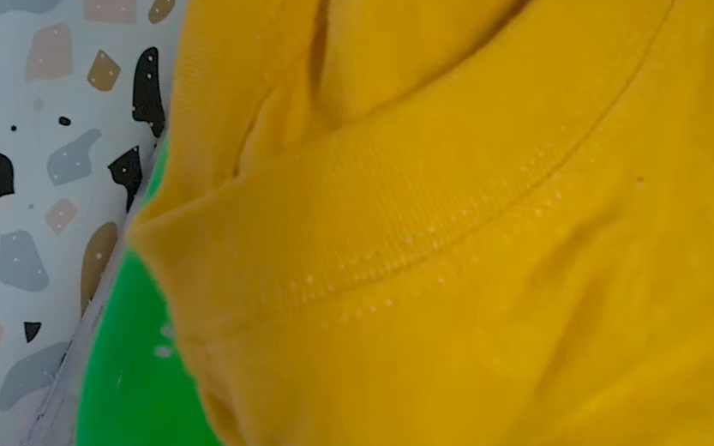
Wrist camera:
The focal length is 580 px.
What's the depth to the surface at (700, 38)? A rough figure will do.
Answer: 10 centimetres
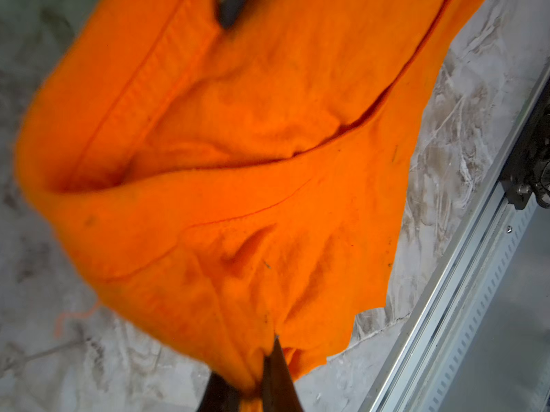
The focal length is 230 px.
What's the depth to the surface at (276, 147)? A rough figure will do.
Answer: 12 centimetres
